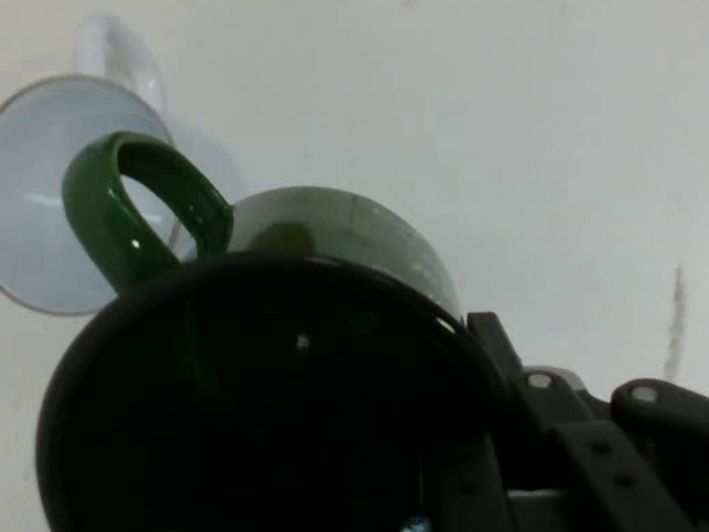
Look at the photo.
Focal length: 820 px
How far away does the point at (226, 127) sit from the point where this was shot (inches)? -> 17 inches
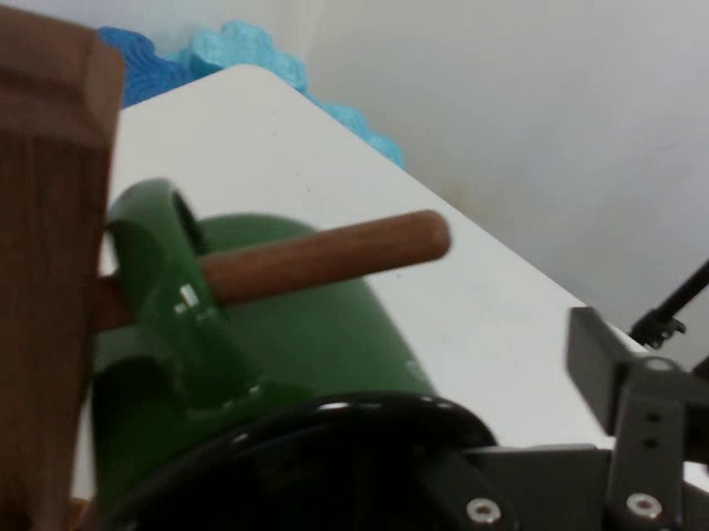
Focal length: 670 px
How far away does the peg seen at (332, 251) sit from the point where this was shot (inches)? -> 4 inches
